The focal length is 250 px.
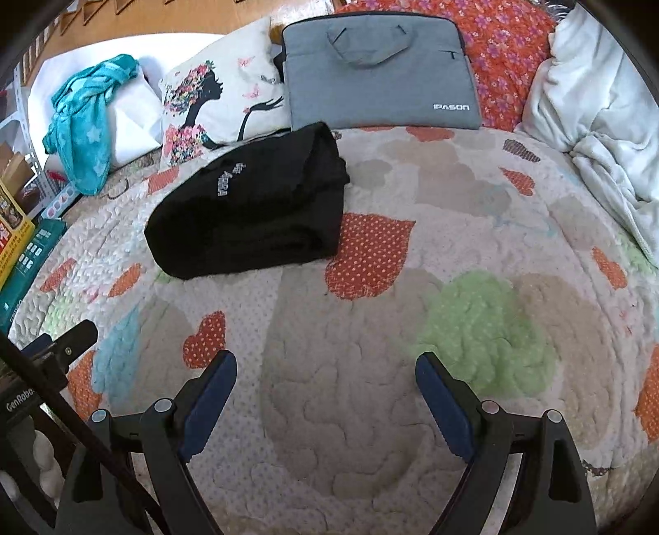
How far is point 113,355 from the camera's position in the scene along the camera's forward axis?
165mm

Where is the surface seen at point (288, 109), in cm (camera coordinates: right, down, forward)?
(-7.4, -35.0, 41.8)

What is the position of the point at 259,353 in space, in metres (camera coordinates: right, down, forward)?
(-0.040, 0.042, 0.145)

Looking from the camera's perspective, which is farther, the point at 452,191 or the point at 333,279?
the point at 452,191

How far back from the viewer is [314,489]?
8.9cm

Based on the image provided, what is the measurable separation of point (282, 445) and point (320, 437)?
0.020 metres

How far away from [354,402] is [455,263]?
0.393 ft

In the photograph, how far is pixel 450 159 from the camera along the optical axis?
0.281m

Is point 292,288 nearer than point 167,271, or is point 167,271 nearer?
point 292,288

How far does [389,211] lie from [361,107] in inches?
12.36

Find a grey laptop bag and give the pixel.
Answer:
[379, 66]

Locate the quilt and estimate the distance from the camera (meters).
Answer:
(412, 288), 0.158 meters

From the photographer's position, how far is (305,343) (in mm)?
145

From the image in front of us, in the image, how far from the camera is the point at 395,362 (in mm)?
127

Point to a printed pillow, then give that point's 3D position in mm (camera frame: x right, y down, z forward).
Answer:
[218, 103], at (-230, -388, 407)

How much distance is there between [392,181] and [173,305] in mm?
251

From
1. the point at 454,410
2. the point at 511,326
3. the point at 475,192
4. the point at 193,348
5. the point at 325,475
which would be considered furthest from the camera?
the point at 475,192

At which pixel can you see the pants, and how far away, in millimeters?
[255, 214], 187 millimeters

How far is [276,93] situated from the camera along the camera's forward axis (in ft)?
1.348

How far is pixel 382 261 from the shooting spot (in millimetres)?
179

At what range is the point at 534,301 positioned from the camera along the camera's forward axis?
125mm
